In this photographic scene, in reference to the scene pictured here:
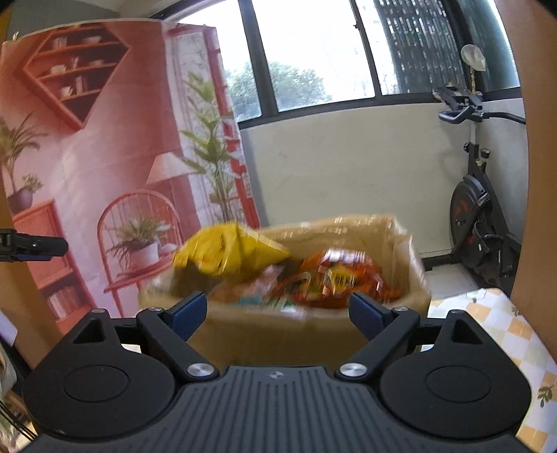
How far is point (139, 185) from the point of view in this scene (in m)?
0.979

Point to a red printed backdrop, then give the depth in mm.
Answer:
[104, 157], 849 mm

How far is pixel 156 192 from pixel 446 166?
1.586m

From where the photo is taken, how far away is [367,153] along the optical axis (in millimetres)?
1412

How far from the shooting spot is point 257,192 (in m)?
1.648

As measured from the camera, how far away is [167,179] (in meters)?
1.079

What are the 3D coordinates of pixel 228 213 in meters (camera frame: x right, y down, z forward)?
(-0.251, -0.090, 1.347)

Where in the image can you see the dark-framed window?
(313, 70)

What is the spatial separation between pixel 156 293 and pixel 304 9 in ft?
6.174

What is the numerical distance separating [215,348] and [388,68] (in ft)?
5.749

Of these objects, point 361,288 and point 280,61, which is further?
point 280,61

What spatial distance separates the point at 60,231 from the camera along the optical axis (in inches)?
28.75

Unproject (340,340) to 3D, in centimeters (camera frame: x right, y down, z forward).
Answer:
(4.9, 8.3, 18.0)

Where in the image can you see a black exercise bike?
(477, 209)

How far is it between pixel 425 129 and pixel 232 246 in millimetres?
1477

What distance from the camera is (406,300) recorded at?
0.169 m

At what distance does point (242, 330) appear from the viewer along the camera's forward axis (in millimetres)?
204

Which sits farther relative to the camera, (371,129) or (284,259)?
(371,129)

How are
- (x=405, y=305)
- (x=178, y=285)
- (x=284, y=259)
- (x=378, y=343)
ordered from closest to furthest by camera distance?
(x=378, y=343) < (x=405, y=305) < (x=178, y=285) < (x=284, y=259)

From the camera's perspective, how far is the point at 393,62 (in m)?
1.279
